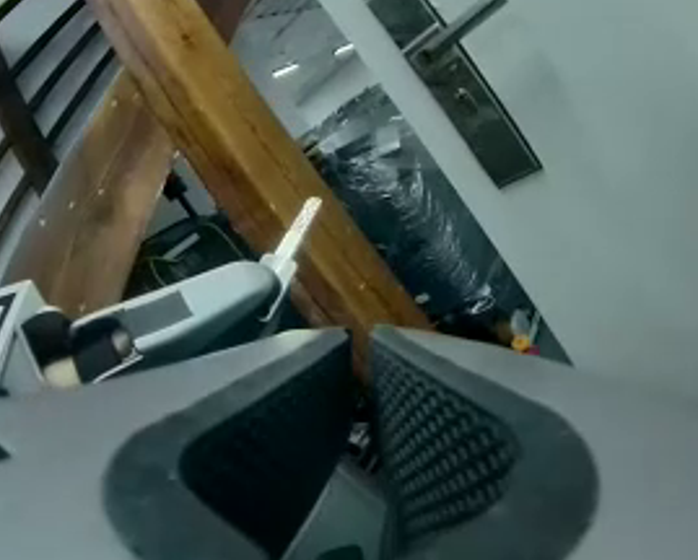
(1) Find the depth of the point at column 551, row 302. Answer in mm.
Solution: Measured from the camera, the point at column 551, row 302 is 604 mm away.
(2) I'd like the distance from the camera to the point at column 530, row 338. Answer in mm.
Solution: The point at column 530, row 338 is at a depth of 1363 mm.
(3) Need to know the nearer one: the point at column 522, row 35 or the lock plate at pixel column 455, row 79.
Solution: The point at column 522, row 35 and the lock plate at pixel column 455, row 79 differ in depth, and the closer of them is the point at column 522, row 35.
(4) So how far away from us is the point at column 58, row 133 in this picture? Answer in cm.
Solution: The z-distance from the camera to the point at column 58, row 133 is 163.7 cm.
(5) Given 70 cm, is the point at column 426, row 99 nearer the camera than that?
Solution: Yes
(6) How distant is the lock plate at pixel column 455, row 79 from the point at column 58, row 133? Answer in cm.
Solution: The point at column 58, row 133 and the lock plate at pixel column 455, row 79 sit about 206.5 cm from each other.
